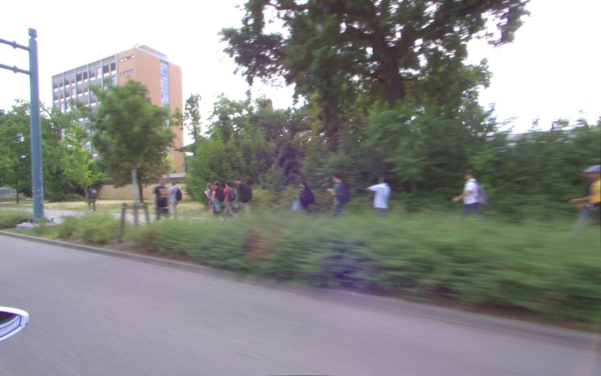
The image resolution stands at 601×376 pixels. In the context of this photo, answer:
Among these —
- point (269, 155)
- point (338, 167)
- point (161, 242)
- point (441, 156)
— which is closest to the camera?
point (161, 242)

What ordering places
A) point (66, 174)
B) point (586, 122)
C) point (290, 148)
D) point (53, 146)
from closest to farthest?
point (586, 122)
point (290, 148)
point (53, 146)
point (66, 174)

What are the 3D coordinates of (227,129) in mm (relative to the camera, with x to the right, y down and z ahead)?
(-5187, -4351, 21833)

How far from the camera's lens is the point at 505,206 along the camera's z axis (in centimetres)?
876

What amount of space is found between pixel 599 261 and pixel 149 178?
1192 inches

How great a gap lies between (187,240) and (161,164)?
28.8m

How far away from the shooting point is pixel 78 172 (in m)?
32.4

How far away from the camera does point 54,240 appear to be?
31.2ft

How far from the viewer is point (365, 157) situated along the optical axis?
478 inches

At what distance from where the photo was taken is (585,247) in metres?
3.40

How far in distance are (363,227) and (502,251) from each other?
215 cm

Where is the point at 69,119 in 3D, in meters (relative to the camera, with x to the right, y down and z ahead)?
(-30.20, -9.27, 40.21)

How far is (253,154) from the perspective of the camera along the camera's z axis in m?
22.0

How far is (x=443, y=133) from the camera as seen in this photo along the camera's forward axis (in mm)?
10814

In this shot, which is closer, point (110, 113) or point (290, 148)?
point (110, 113)

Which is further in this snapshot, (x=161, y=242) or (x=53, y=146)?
(x=53, y=146)

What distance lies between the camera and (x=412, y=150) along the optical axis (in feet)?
36.5

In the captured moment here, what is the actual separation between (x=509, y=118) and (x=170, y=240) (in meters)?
10.7

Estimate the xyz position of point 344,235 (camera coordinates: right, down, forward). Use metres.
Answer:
(0.68, 0.63, 4.79)

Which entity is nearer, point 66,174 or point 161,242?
point 161,242

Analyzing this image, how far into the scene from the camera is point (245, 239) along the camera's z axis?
563 cm

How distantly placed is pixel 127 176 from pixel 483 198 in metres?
28.4

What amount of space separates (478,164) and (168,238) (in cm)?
865
